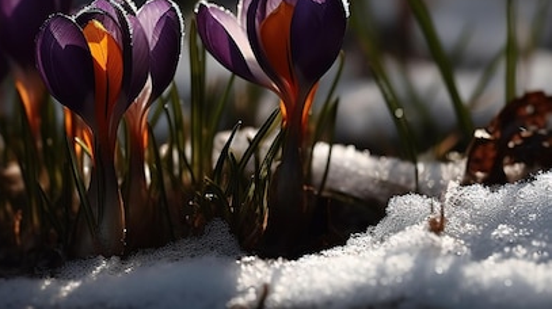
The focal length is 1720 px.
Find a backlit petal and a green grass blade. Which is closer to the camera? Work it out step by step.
Backlit petal: pixel (105, 69), depth ≈ 52.2 cm
Green grass blade: pixel (429, 35), depth ≈ 65.2 cm
Compare the depths: 52.2 < 65.2
Answer: backlit petal
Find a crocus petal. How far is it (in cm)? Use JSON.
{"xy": [274, 30], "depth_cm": 52.7}
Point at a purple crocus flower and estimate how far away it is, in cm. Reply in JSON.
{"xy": [282, 63], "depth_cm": 53.1}
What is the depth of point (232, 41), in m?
0.539
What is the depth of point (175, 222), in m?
0.566
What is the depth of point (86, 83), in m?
0.520
